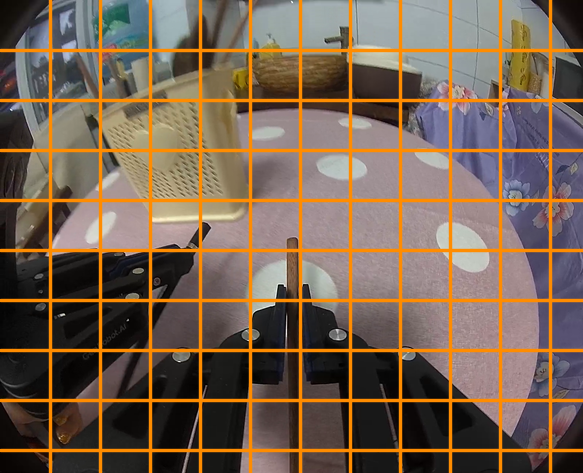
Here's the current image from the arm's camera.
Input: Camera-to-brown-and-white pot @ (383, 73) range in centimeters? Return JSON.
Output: {"answer_cm": 44.9}
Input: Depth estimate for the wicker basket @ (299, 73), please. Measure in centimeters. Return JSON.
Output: {"answer_cm": 58.3}
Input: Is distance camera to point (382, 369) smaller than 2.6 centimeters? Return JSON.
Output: {"answer": false}
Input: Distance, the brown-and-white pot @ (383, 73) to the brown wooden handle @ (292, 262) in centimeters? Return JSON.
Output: {"answer_cm": 60.0}
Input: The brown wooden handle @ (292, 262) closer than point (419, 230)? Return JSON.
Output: {"answer": true}
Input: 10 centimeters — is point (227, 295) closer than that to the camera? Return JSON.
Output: {"answer": false}
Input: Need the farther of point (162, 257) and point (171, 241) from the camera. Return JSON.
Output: {"answer": "point (171, 241)"}
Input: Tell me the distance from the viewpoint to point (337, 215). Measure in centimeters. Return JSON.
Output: {"answer_cm": 22.9}
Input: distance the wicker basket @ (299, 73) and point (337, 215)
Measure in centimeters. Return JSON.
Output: {"answer_cm": 61.2}
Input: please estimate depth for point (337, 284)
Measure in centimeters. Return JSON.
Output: {"answer_cm": 17.5}
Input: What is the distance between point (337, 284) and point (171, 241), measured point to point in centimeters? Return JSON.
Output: {"answer_cm": 18.0}
